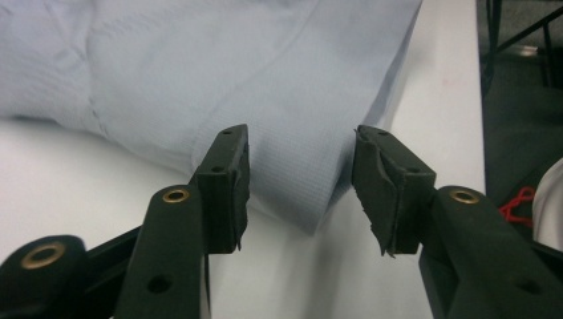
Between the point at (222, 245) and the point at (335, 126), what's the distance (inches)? 2.5 in.
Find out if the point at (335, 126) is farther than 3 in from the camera Yes.
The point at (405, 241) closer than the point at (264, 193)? Yes.
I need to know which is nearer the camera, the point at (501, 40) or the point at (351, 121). The point at (351, 121).
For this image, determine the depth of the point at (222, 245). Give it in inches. 3.2 in.
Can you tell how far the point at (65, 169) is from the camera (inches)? 6.6 in.
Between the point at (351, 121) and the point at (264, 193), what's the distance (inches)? 1.8 in.
